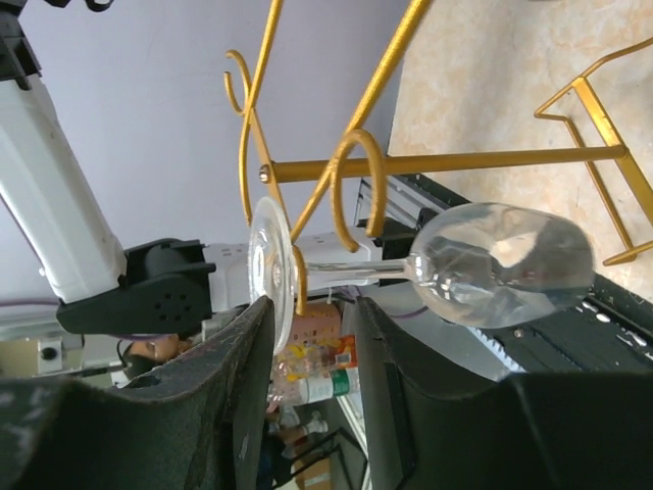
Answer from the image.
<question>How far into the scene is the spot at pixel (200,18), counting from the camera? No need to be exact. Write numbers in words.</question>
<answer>fifty-six centimetres</answer>
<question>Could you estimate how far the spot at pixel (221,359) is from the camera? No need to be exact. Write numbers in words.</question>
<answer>nine centimetres</answer>
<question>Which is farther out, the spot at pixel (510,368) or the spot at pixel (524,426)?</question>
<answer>the spot at pixel (510,368)</answer>
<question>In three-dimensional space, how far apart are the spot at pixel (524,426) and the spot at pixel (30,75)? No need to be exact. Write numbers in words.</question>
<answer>thirty-eight centimetres</answer>
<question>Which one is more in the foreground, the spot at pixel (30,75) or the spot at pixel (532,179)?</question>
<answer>the spot at pixel (30,75)</answer>
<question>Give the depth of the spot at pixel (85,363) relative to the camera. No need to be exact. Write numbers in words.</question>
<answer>seventy-three centimetres</answer>
